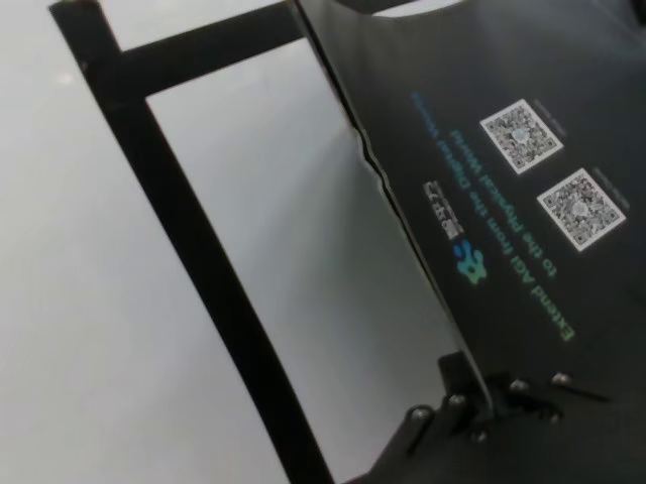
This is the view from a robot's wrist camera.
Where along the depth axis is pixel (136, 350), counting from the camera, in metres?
0.199 metres.
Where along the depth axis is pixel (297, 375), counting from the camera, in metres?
0.220 metres.
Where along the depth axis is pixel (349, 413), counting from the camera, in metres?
0.224 metres.
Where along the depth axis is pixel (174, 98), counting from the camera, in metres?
0.217 metres.
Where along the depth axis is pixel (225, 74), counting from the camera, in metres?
0.228 metres.
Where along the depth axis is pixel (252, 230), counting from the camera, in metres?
0.222 metres.
